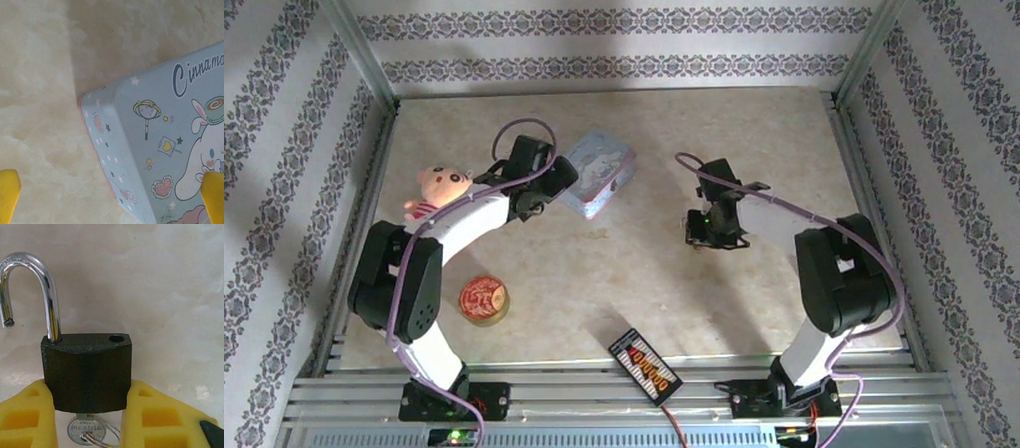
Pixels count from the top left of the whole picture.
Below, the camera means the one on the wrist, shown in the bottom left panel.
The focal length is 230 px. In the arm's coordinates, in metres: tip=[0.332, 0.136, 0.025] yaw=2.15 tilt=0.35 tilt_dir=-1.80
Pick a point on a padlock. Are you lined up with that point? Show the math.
Padlock: at (86, 372)
Where the gripper would land: (90, 378)
Error right in the picture ≈ 0.003 m
Error up in the picture ≈ 0.016 m
Picture right, in the arm's axes = (cos(yaw), sin(yaw)) = (cos(2.15), sin(2.15)) = (-0.547, 0.837)
Picture up, in the arm's axes = (-sin(yaw), cos(yaw)) = (-0.837, -0.547)
Move = error right × picture right + error up × picture up = 0.003 × (-0.547, 0.837) + 0.016 × (-0.837, -0.547) = (-0.015, -0.006) m
Goal = tip + move = (0.332, 0.136) + (-0.015, -0.006) = (0.317, 0.130) m
Distance to move = √((-0.015)² + (-0.006)²) = 0.016 m
Lined up (within 0.02 m)? 0.016 < 0.02, so yes
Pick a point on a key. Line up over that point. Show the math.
Key: at (86, 430)
Where the gripper would land: (90, 378)
Error right in the picture ≈ 0.000 m
Error up in the picture ≈ -0.020 m
Picture right, in the arm's axes = (cos(yaw), sin(yaw)) = (cos(2.15), sin(2.15)) = (-0.547, 0.837)
Picture up, in the arm's axes = (-sin(yaw), cos(yaw)) = (-0.837, -0.547)
Move = error right × picture right + error up × picture up = 0.000 × (-0.547, 0.837) + (-0.020) × (-0.837, -0.547) = (0.017, 0.011) m
Goal = tip + move = (0.332, 0.136) + (0.017, 0.011) = (0.349, 0.147) m
Distance to move = √(0.017² + 0.011²) = 0.02025 m
Already lined up (within 0.02 m)? 0.02025 ≥ 0.02, so no
